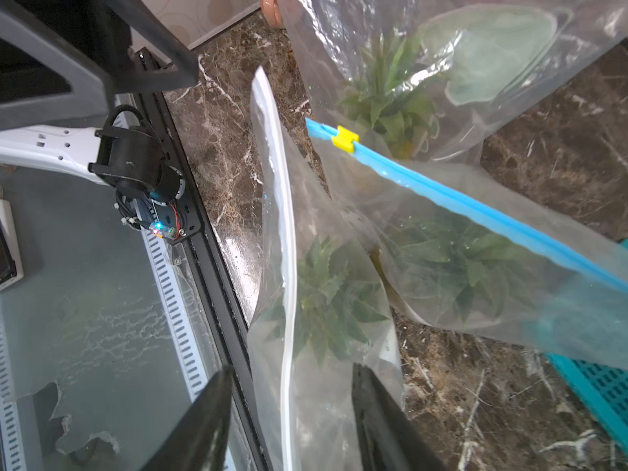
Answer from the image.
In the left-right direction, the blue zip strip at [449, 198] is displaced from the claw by 81 millimetres to the right.
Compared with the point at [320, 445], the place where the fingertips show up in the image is higher.
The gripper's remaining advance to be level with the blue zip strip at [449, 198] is 69 millimetres.
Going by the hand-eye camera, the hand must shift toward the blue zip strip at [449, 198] up.
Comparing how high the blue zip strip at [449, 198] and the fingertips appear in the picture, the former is higher.
